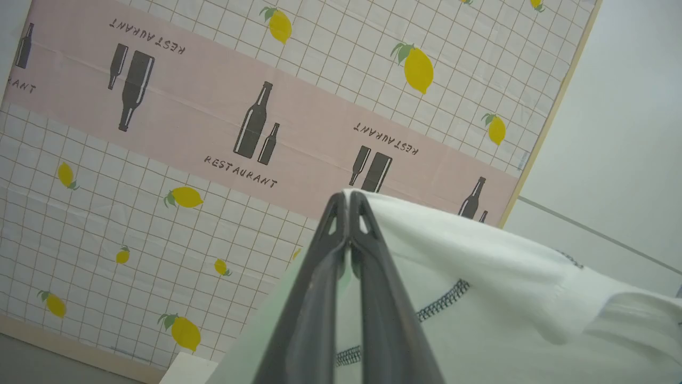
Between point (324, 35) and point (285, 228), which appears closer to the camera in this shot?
point (324, 35)

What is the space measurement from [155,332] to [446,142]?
30.43 inches

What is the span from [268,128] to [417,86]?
0.992 ft

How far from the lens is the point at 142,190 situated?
19.95 inches

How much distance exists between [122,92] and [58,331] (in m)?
0.56

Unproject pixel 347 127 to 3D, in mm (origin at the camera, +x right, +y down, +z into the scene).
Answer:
(13, -109, 512)

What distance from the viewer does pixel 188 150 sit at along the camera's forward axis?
49.7 centimetres

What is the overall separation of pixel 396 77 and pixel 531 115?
1.033 ft

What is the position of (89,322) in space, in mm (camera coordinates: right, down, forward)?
(-575, 323, 558)

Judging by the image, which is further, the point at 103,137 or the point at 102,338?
the point at 102,338

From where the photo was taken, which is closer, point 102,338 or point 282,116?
point 282,116

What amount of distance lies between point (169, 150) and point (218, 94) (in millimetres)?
146

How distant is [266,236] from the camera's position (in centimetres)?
54.0

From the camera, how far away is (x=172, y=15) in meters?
0.46

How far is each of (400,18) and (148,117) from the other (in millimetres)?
513

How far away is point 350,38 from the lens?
0.49 meters

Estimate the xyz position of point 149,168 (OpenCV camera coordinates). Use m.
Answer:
(-0.375, -0.027, 0.499)

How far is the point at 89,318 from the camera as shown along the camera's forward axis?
1.824 ft

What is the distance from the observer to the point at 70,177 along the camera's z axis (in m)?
0.49

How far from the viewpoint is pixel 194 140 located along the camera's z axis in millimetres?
494

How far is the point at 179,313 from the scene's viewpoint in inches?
22.22
